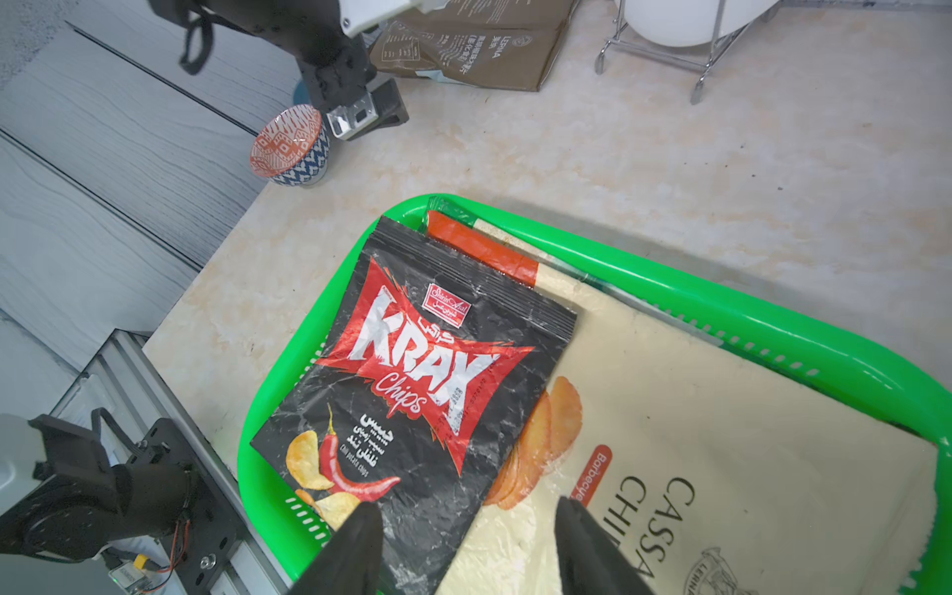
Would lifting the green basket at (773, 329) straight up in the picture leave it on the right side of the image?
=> Yes.
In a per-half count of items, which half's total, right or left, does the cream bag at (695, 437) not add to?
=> Left.
